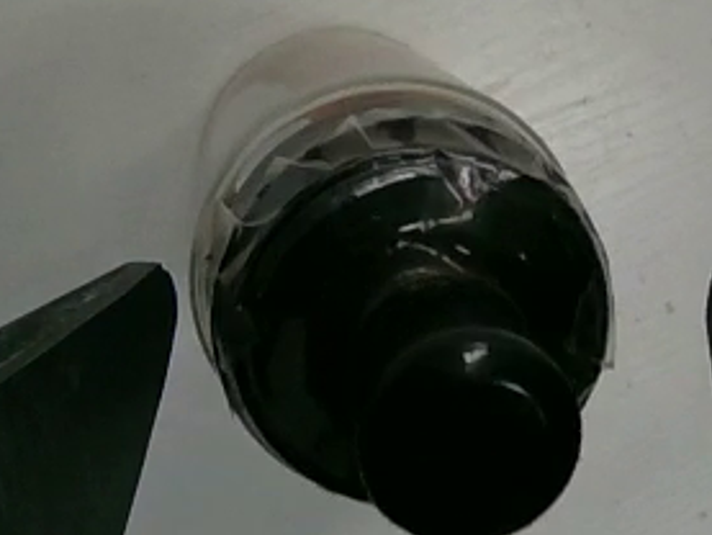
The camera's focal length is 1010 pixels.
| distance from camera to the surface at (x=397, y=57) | 9.2 inches |
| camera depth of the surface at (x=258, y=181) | 5.7 inches |
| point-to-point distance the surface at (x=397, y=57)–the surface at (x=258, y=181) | 3.9 inches |
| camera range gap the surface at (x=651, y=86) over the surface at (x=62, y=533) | 5.0 inches |
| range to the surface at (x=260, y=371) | 5.4 inches |
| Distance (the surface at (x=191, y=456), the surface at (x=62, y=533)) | 5.5 inches |
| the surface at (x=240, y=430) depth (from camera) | 10.2 inches |
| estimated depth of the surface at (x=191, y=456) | 10.2 inches |
